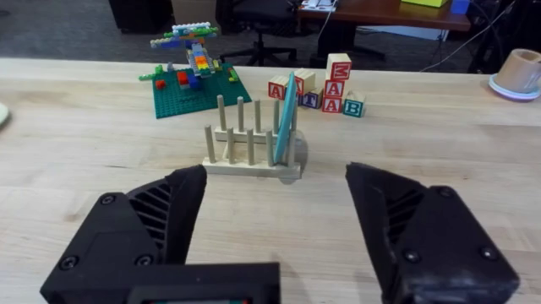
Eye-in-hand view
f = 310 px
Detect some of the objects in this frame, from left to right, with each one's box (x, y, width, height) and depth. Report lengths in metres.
- white saucer: [0, 103, 8, 23]; 0.500 m
- colorful lego structure: [139, 22, 112, 96]; 0.564 m
- green lego baseplate: [152, 63, 99, 55]; 0.534 m
- blue box: [187, 73, 12, 17]; 0.548 m
- wooden letter block: [268, 76, 20, 24]; 0.531 m
- wooden letter block: [294, 68, 21, 27]; 0.478 m
- wooden letter block: [299, 88, 24, 21]; 0.510 m
- wooden letter block: [322, 96, 20, 17]; 0.502 m
- wooden letter block: [324, 80, 21, 17]; 0.482 m
- wooden letter block: [325, 53, 27, 27]; 0.457 m
- wooden letter block: [343, 91, 22, 26]; 0.486 m
- white saucer: [489, 73, 52, 27]; 0.537 m
- wooden mug: [495, 49, 46, 44]; 0.518 m

